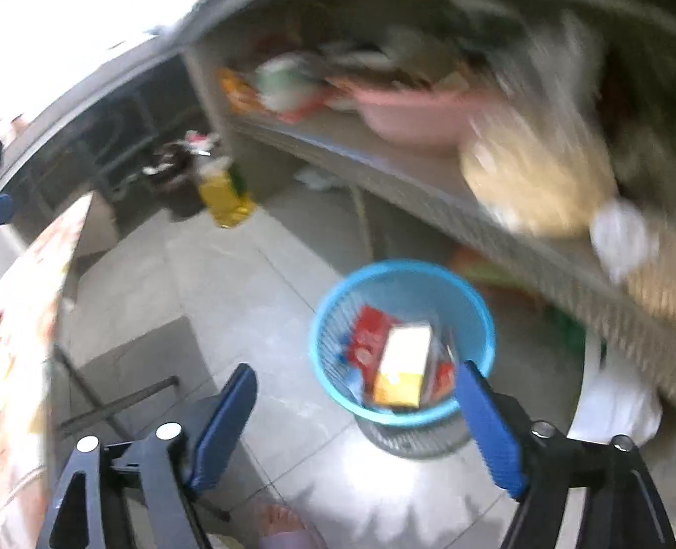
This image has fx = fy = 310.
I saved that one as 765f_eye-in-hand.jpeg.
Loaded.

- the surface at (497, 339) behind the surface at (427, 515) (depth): 16.2 centimetres
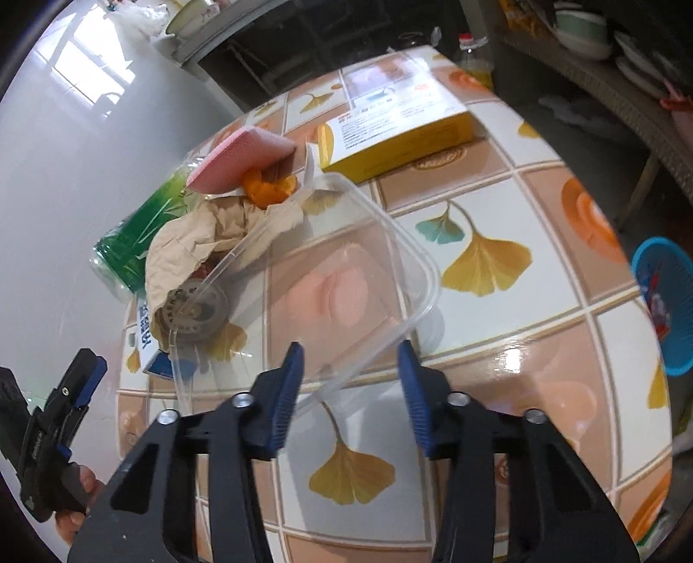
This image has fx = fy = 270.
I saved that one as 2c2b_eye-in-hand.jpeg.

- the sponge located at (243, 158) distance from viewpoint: 19.7 centimetres
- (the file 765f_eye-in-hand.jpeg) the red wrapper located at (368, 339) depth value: 46.7 centimetres
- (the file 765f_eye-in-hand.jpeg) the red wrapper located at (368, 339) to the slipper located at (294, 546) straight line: 37.2 centimetres
